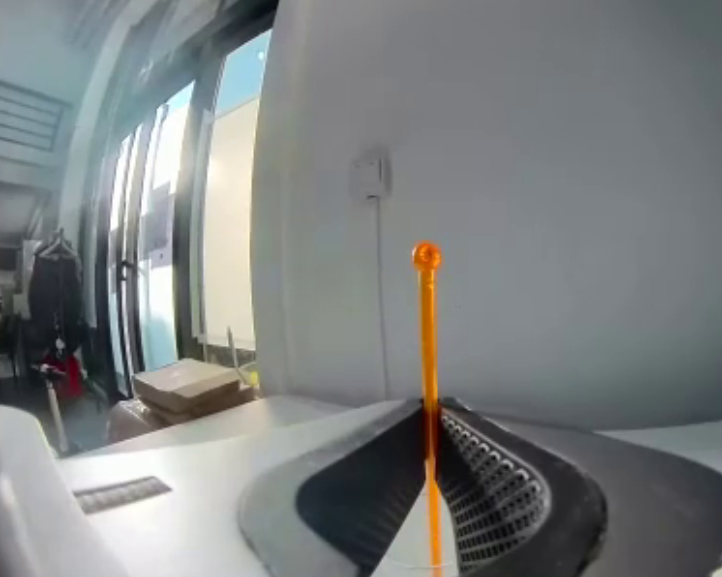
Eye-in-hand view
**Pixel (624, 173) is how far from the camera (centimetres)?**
Close to 36.9 cm.

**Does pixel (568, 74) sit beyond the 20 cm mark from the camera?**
yep

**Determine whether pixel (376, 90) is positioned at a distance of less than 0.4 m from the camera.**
nope

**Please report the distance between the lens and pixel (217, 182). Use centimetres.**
The depth is 144.1 cm.

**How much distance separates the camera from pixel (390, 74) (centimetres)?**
It's about 60.8 cm away.

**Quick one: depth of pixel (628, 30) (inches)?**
12.2 in or so.

